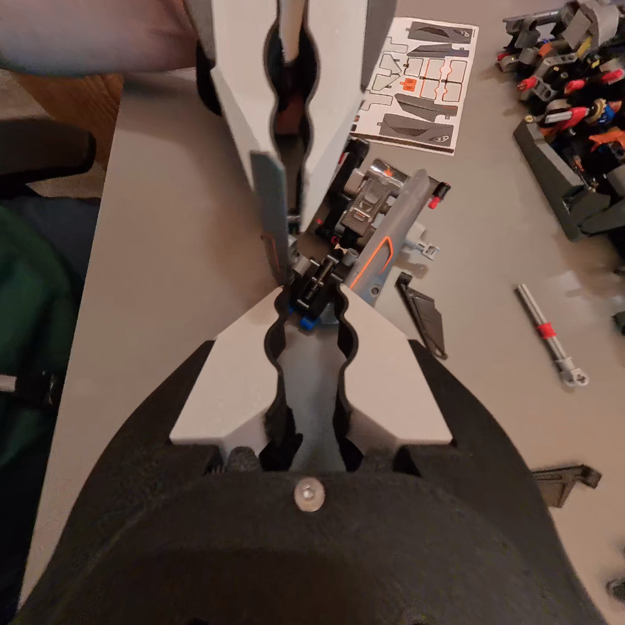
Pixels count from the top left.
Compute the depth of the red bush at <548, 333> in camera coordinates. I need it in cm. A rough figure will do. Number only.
15

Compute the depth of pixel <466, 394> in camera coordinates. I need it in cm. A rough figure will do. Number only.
7

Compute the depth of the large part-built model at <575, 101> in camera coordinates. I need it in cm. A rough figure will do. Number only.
19

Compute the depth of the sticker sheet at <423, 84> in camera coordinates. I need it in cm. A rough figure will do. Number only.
23

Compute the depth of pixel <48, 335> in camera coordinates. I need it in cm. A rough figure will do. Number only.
17

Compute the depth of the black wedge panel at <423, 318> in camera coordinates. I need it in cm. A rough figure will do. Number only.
16

